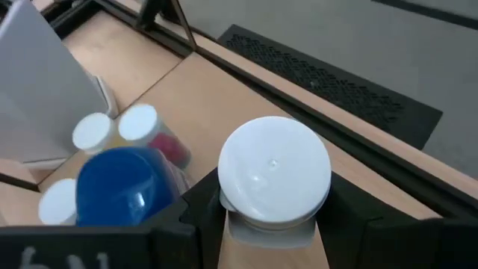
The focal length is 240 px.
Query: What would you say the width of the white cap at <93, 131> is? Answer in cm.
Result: Close to 2.6 cm.
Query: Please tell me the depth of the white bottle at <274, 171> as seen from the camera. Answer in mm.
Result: Roughly 83 mm from the viewpoint.
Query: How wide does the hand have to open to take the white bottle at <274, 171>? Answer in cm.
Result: Close to 3.7 cm.
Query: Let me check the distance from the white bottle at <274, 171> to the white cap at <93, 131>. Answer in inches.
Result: Straight line: 5.1 in.
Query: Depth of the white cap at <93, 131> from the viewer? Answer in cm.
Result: It's roughly 15.5 cm from the lens.
